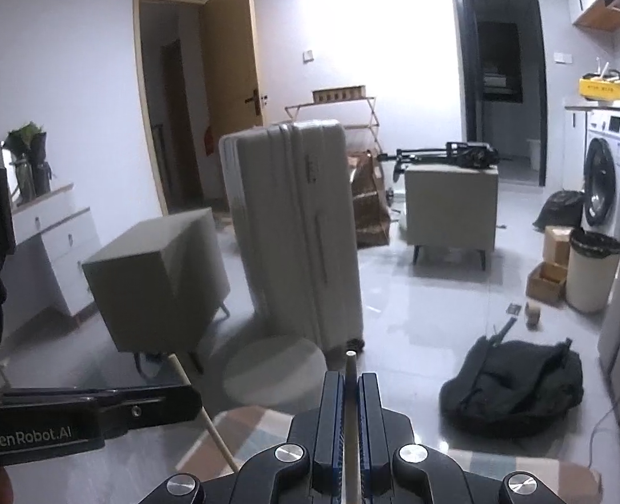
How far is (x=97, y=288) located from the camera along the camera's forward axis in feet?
3.346

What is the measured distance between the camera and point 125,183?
2.209m

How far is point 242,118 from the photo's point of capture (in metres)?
2.620

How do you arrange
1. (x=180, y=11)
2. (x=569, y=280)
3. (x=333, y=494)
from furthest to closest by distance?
(x=180, y=11)
(x=569, y=280)
(x=333, y=494)

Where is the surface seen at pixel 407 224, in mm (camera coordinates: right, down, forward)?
(451, -134, 1600)

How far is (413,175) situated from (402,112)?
121.4 centimetres

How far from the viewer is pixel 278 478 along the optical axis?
0.217ft

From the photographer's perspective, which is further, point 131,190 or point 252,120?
point 252,120

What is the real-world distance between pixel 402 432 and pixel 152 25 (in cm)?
414.3

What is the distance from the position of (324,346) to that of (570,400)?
2.403 ft

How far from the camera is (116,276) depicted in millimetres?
989

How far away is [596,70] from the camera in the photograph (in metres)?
1.955

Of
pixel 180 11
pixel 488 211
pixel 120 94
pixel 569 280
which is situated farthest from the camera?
pixel 180 11

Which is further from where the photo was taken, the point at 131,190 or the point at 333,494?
the point at 131,190

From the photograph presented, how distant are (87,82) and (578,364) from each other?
284.9 cm

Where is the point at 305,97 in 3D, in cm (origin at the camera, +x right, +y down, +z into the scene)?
(-6.6, -126.6, 269.0)

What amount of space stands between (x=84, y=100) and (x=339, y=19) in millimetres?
1934

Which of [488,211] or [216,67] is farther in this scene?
[216,67]

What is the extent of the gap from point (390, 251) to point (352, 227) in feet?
3.160

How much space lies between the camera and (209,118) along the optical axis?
309.2 centimetres

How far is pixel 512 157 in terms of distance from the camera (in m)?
3.497

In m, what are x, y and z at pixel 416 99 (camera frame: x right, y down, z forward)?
(0.754, -1.153, 2.366)

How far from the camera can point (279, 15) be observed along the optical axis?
8.169 ft
